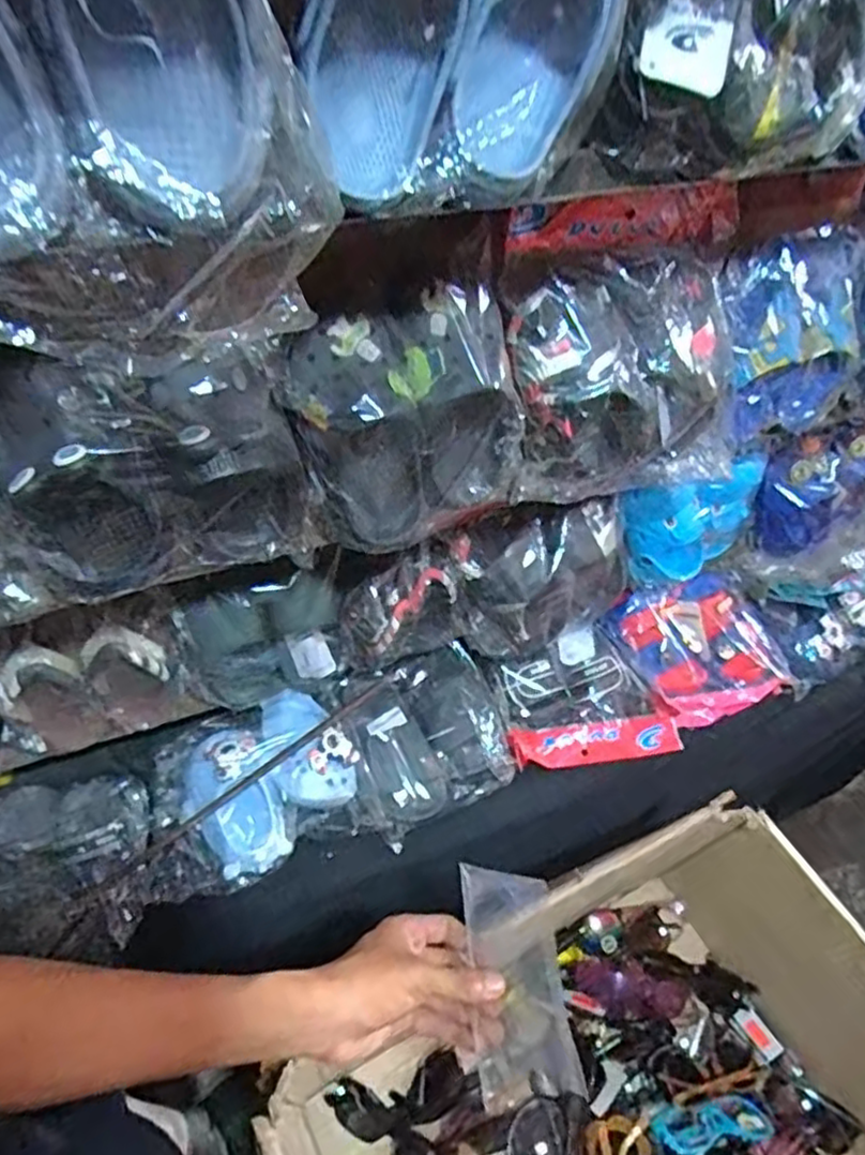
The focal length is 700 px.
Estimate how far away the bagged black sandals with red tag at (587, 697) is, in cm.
80.0
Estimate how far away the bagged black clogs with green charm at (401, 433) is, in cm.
51.3
